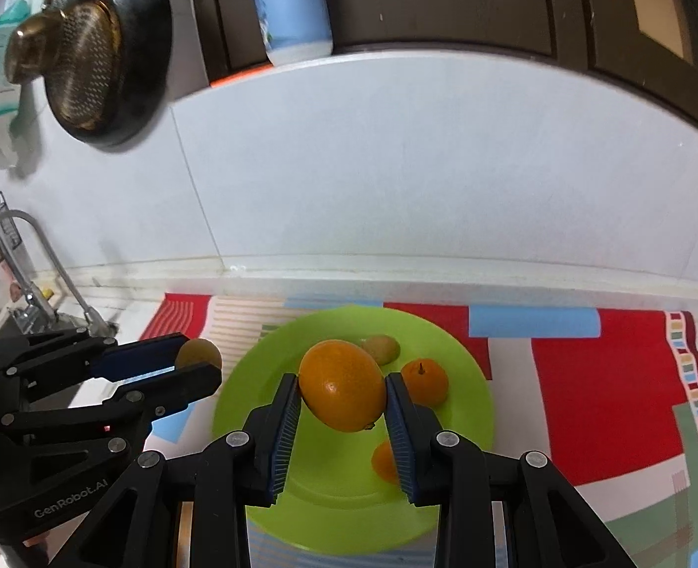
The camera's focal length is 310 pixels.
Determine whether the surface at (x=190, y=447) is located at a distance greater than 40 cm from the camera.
No.
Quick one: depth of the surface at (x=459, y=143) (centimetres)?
21.2 cm.
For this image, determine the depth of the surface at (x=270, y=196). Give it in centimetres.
27.4 cm.
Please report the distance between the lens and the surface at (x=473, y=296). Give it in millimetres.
282 mm.
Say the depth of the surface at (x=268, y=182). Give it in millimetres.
264 mm.
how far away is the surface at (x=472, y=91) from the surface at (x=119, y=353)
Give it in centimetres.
28.4 cm.
